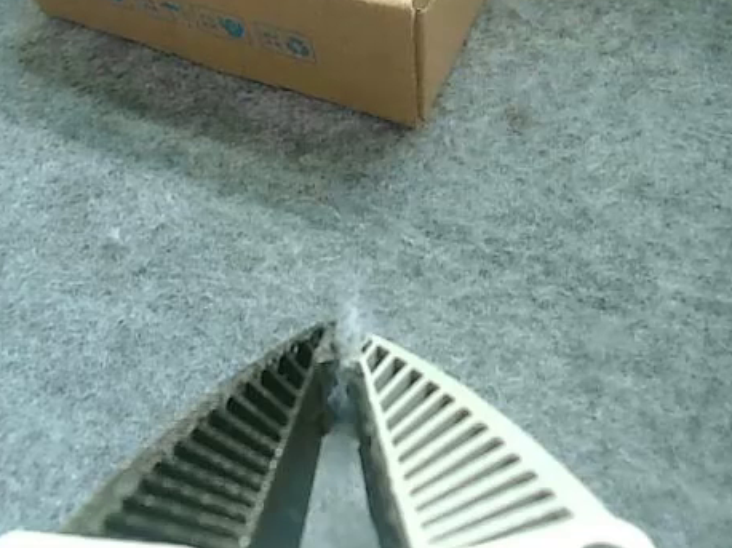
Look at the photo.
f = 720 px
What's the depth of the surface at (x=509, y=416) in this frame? 18.7 cm
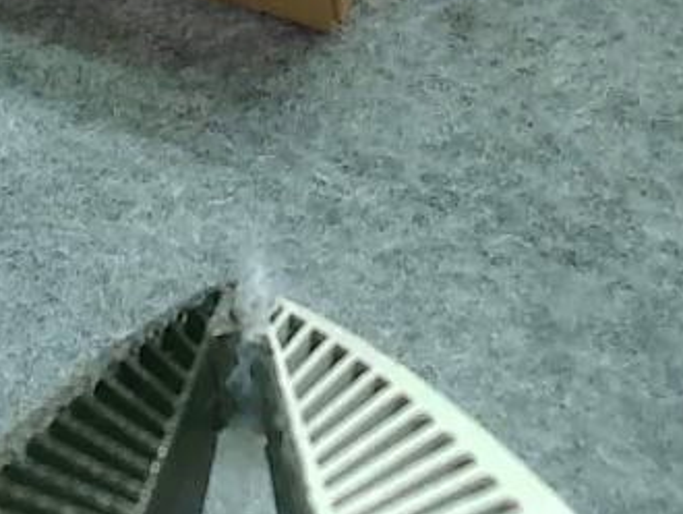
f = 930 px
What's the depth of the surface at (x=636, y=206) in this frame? 20.9 cm
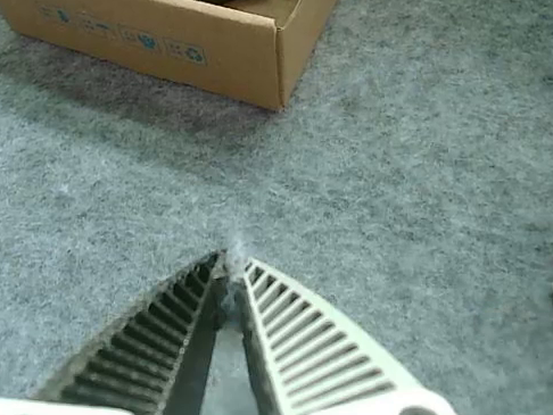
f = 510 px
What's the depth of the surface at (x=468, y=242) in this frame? 20.2 cm
